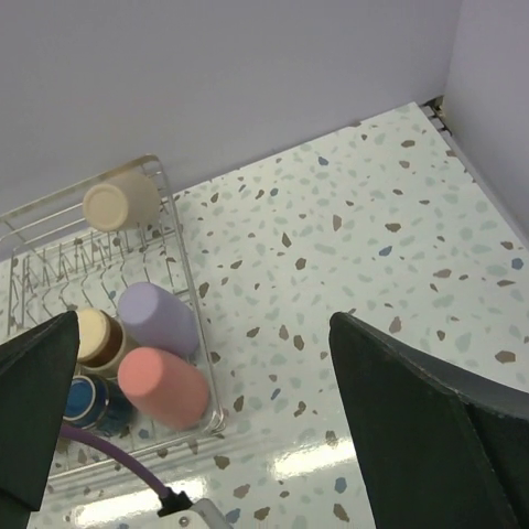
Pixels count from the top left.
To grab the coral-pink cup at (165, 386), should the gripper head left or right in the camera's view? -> left
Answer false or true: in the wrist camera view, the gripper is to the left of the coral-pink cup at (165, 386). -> false
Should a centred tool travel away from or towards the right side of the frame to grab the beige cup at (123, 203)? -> away from
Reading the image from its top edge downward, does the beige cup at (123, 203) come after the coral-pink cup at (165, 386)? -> no
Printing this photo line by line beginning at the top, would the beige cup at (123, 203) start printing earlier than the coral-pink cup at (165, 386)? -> yes
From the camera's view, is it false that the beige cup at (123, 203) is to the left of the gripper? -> no
